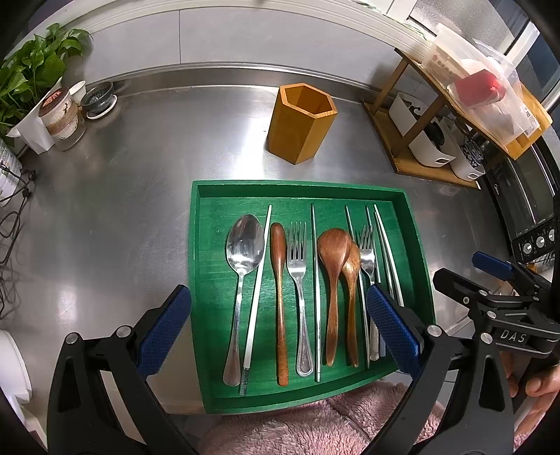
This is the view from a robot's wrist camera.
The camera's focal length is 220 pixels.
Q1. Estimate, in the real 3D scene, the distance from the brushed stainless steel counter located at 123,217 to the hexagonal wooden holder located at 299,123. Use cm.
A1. 27.2 centimeters

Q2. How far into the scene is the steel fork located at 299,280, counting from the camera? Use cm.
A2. 25.1 centimeters

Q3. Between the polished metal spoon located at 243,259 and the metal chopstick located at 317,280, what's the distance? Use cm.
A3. 9.2 centimeters

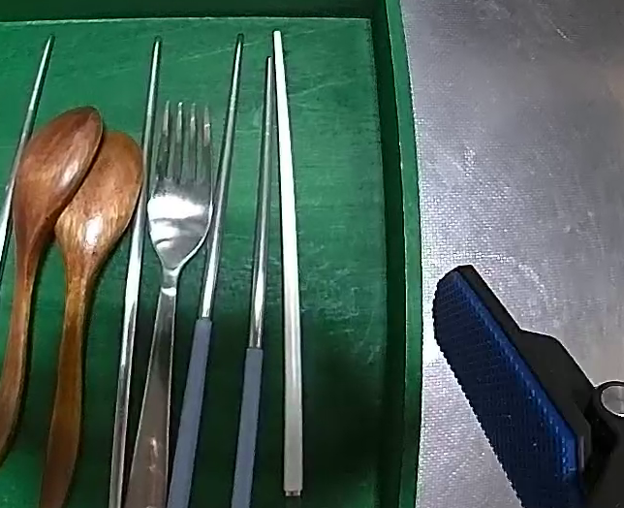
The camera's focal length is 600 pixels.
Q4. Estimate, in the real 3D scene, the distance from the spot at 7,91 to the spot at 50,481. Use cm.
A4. 18.1 centimeters

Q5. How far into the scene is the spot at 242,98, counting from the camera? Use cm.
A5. 25.7 centimeters

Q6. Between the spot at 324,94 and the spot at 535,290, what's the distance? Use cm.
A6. 13.6 centimeters

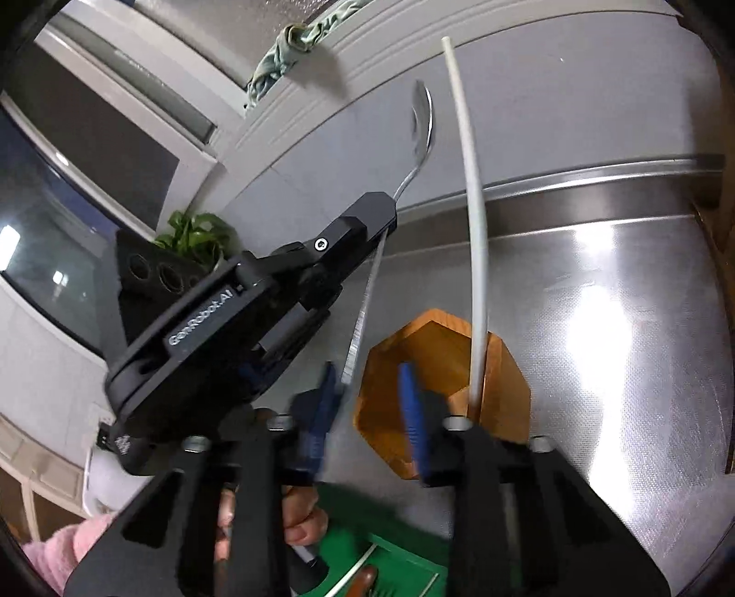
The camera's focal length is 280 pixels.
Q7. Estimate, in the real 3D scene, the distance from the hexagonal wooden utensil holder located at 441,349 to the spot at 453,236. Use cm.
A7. 17.8 centimeters

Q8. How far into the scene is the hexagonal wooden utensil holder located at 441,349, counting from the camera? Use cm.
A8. 15.8 centimeters

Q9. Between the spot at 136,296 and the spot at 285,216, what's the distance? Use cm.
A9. 32.0 centimeters

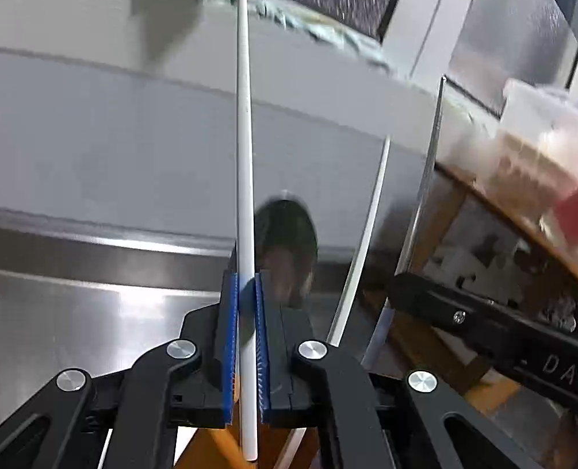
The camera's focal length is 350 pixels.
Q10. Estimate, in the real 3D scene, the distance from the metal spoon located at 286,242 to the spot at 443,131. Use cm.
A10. 31.2 centimeters

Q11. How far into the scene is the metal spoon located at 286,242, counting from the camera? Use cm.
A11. 15.3 centimeters

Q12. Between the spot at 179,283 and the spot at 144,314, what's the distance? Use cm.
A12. 4.8 centimeters

